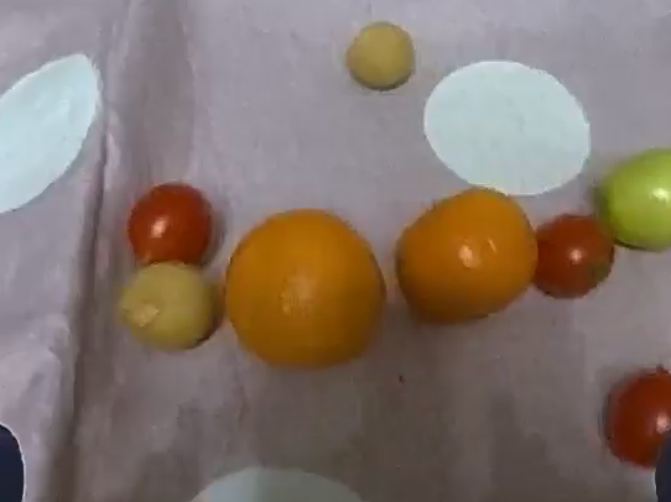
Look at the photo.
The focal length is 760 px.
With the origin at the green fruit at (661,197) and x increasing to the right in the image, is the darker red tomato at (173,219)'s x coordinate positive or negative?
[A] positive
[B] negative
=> B
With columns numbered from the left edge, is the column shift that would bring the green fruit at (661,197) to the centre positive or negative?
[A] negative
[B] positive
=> A
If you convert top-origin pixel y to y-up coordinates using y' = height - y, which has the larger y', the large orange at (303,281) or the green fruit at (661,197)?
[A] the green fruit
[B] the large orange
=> A
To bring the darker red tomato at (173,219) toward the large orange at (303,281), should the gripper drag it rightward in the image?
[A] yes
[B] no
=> A
